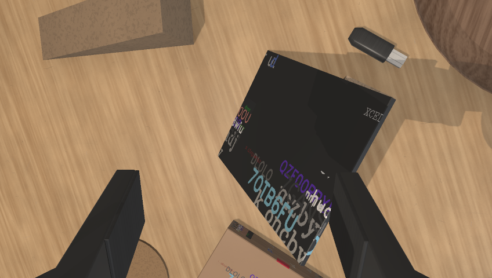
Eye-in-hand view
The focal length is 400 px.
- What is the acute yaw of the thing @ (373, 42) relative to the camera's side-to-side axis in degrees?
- 31°.
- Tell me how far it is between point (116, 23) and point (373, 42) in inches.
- 9.3 inches.
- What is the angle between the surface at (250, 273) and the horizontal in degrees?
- 0°.
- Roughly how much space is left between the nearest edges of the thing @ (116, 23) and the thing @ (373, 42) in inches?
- 6.1 inches.
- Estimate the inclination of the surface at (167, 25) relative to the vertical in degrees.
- 0°.
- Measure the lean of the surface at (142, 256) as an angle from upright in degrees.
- 90°.
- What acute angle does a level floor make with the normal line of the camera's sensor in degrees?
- 77°.
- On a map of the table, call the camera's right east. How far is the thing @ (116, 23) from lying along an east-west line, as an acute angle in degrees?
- 4°.
